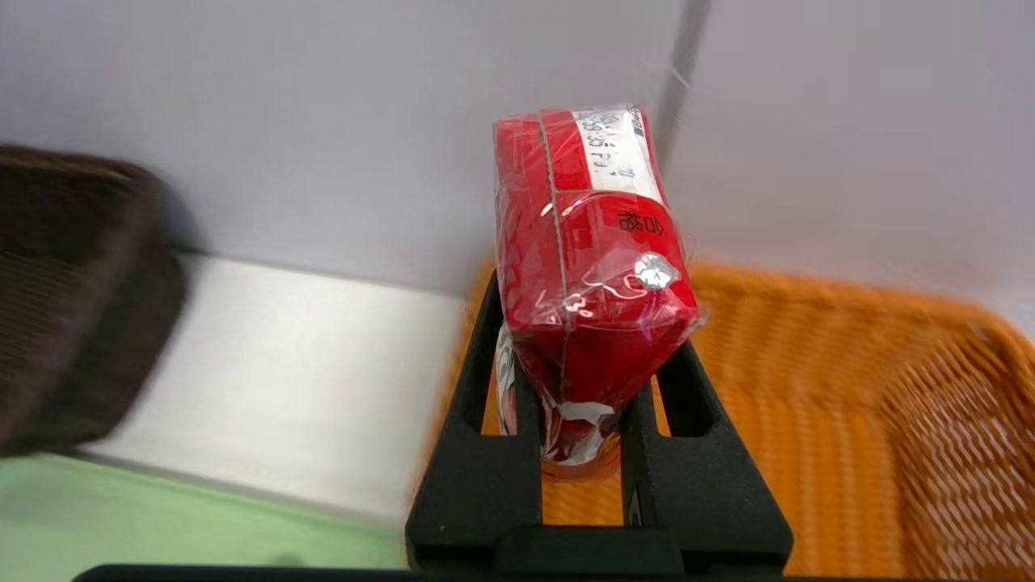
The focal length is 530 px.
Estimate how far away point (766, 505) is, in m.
0.069
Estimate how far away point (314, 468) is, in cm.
33.4
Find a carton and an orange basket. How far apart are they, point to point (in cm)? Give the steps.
Carton: pixel (586, 258), depth ≈ 7.1 cm
Orange basket: pixel (889, 420), depth ≈ 32.8 cm
Gap in the image plane ≈ 23.9 cm
Depth gap = 32.8 − 7.1 = 25.7 cm
Straight-line distance = √(gap in the image plane² + depth gap²) = √(23.9² + 25.7²) = 35.1 cm
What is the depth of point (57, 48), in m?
0.261
